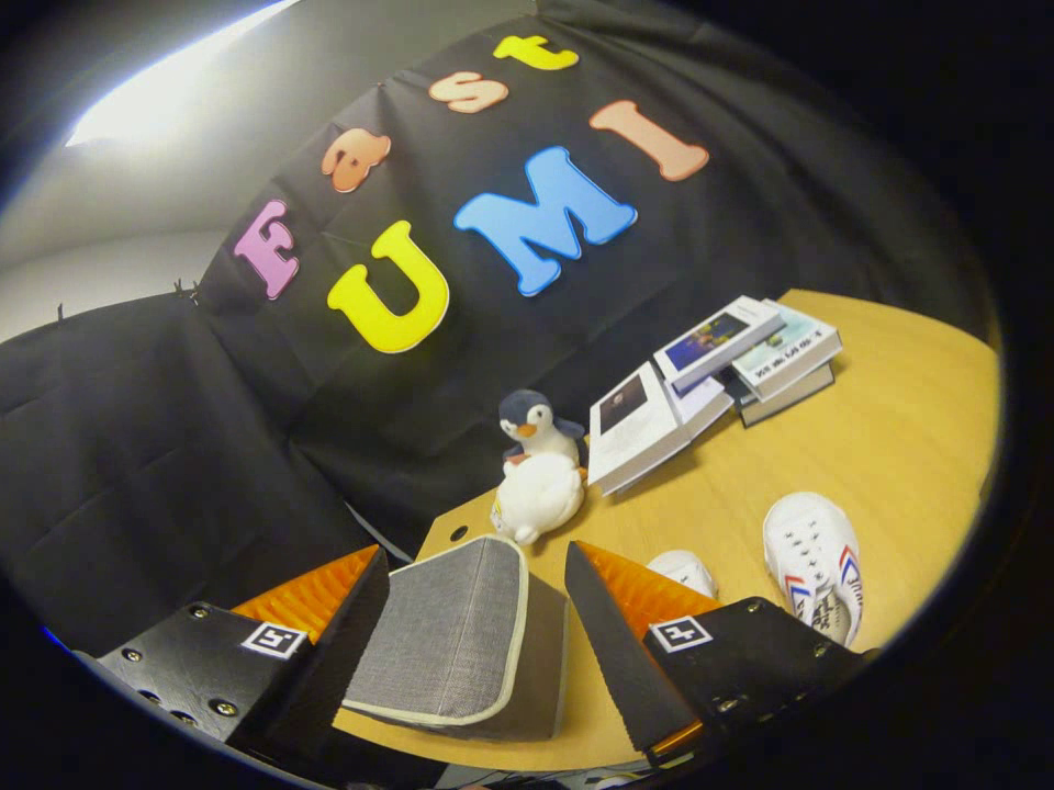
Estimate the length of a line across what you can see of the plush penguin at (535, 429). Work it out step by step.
Actual size ~ 15.5 cm
Endpoints: (501, 426), (583, 435)
Size in pixels = sqrt((583 - 501)**2 + (435 - 426)**2) = 82 px
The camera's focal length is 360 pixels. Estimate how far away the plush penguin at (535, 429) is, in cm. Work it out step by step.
Distance = focal length * actual size / size in pixels = 360 * 15.5 / 82 = 68.0 cm
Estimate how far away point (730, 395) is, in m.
0.464
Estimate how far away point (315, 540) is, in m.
0.945
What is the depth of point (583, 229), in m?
0.706
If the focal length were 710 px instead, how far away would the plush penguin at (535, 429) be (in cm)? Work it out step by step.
Distance = focal length * actual size / size in pixels = 710 * 15.5 / 82 = 134.2 cm
